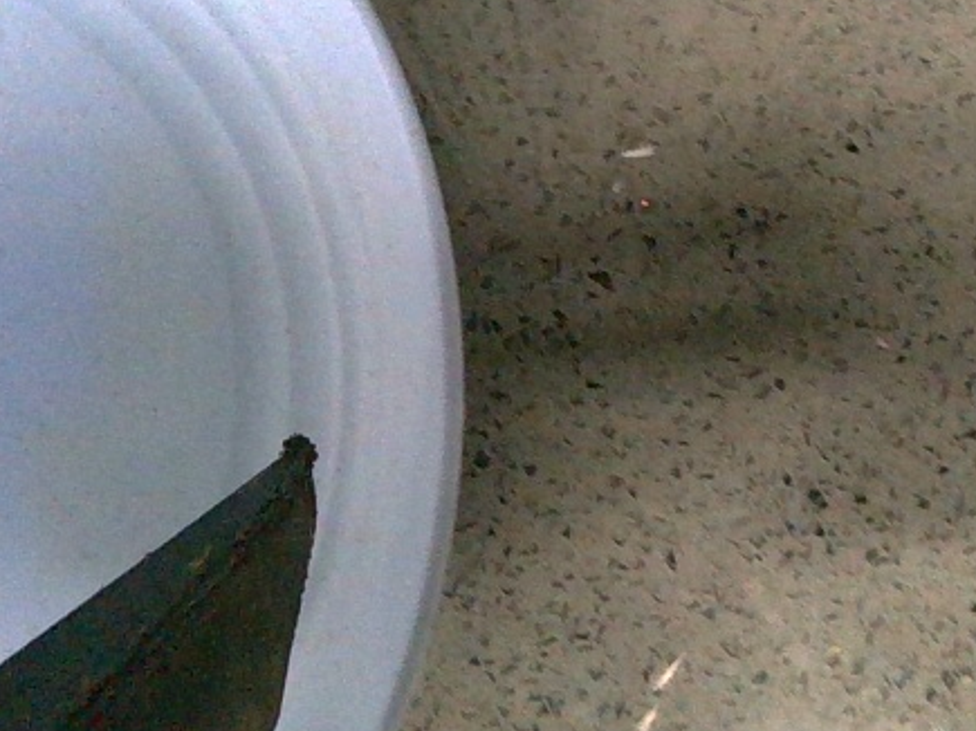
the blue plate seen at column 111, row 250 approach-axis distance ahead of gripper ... 1.7 in
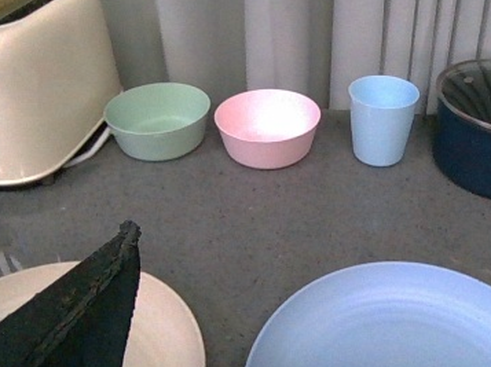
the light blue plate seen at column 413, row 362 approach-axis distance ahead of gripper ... 6.9 in
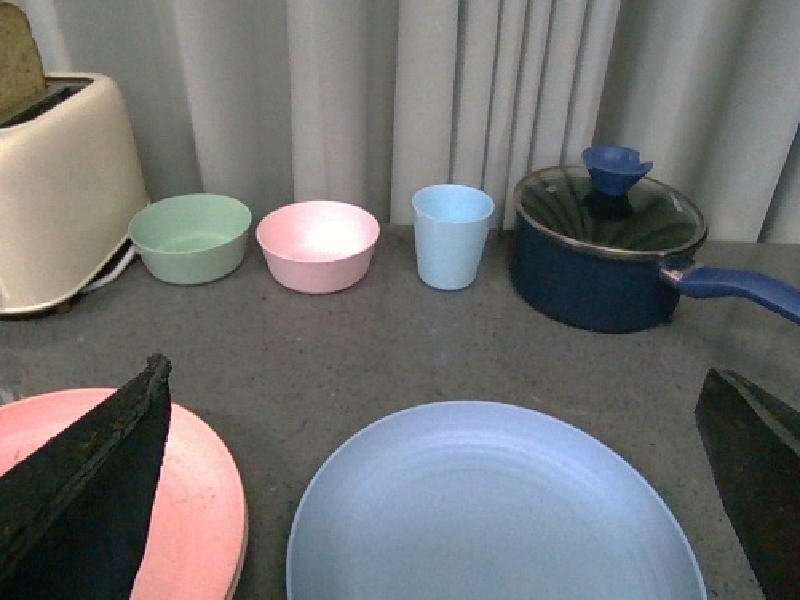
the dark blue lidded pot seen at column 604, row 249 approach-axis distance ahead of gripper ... 14.3 in
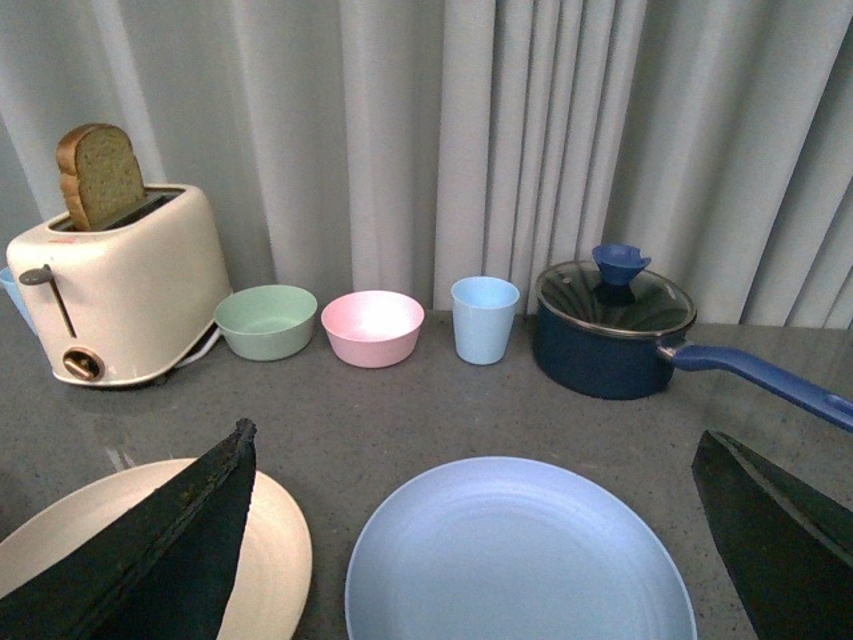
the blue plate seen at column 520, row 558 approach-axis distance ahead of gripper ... 6.9 in
